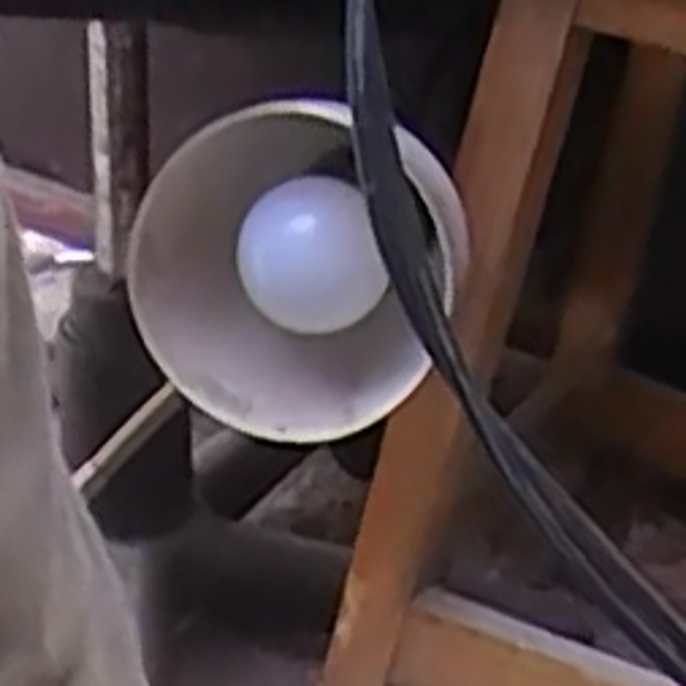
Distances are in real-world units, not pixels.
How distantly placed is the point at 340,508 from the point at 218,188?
47.2 cm

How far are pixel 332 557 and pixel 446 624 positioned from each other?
0.165m

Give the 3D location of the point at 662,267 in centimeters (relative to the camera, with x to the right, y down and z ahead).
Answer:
(22.2, -5.3, 103.3)

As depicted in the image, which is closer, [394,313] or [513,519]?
[394,313]

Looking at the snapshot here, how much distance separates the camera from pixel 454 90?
0.567 metres

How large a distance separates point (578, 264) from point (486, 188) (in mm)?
296

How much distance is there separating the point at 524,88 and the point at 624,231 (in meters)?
0.275

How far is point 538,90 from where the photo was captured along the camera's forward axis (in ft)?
1.857

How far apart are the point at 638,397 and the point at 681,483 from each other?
2.22 inches

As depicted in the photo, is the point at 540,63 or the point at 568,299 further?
the point at 568,299

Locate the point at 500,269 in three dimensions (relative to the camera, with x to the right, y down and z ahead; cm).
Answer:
(6.1, -2.9, 58.4)

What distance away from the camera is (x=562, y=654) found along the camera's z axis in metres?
0.658

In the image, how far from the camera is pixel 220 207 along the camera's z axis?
61.5 centimetres

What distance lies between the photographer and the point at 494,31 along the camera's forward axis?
1.875ft

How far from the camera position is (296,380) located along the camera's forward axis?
1.948ft

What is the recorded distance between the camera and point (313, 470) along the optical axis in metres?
1.065

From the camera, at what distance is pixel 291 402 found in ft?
1.927

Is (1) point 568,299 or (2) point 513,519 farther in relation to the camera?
(2) point 513,519

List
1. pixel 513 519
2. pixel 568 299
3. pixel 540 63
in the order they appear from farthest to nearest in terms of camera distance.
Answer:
pixel 513 519 > pixel 568 299 > pixel 540 63

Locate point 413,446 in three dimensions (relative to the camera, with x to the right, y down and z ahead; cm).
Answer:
(3.0, 4.4, 64.4)

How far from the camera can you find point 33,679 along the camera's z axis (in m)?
0.250

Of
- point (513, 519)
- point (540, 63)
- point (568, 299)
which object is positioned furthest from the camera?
point (513, 519)

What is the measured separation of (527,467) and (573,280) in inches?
17.22
